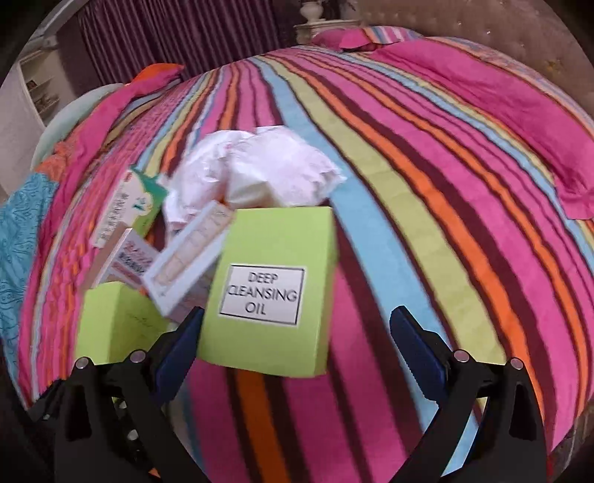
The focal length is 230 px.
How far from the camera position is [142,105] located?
2.008 feet

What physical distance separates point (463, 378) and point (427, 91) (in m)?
0.46

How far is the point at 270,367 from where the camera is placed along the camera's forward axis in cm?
8.1

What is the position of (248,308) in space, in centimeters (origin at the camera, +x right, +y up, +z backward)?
(-2.3, -2.8, -9.6)

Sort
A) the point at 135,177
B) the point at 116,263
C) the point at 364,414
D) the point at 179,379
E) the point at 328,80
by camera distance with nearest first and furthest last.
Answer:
the point at 179,379 < the point at 364,414 < the point at 116,263 < the point at 135,177 < the point at 328,80

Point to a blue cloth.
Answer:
(19, 242)

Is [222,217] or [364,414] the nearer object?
[364,414]

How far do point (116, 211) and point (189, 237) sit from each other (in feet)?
0.33

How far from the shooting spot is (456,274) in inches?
5.12

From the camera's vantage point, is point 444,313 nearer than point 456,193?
Yes

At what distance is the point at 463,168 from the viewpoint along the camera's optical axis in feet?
0.60

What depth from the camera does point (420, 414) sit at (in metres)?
0.09

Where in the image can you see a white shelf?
[33,93]

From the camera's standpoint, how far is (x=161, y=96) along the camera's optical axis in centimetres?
73.6

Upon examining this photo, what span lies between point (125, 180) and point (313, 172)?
0.17 metres

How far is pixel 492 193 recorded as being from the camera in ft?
0.52

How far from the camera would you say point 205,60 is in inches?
65.36

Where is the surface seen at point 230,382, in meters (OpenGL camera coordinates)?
(-0.044, -0.085, -0.118)

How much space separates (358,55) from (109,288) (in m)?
0.83
